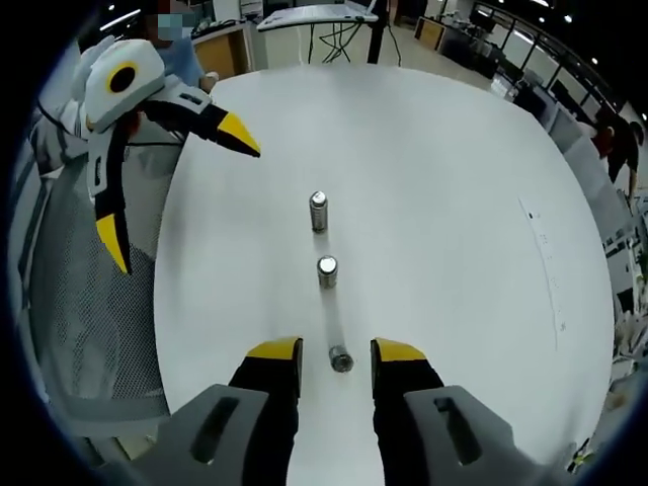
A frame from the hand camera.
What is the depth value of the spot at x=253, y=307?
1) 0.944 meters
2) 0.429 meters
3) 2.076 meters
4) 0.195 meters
4) 0.195 meters
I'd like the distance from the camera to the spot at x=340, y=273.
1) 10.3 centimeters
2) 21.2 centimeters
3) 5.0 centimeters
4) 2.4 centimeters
2) 21.2 centimeters
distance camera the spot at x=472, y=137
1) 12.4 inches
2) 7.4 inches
1) 12.4 inches
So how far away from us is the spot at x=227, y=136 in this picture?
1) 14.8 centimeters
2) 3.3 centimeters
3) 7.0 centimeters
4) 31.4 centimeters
1) 14.8 centimeters
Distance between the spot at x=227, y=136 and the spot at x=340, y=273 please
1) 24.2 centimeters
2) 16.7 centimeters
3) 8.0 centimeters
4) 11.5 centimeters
2) 16.7 centimeters
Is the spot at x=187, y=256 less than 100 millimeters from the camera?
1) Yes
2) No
2) No
